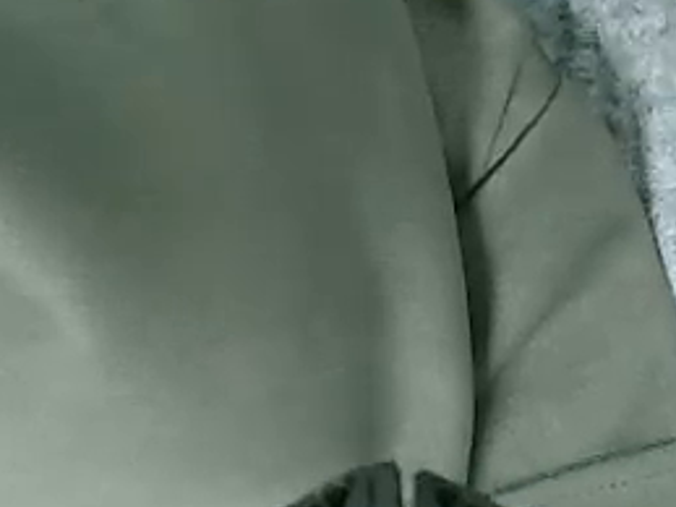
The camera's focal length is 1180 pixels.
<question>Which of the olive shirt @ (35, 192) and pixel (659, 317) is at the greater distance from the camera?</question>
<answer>pixel (659, 317)</answer>
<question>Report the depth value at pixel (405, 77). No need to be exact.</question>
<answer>19 cm</answer>
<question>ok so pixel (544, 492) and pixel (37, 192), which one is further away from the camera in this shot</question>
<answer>pixel (544, 492)</answer>
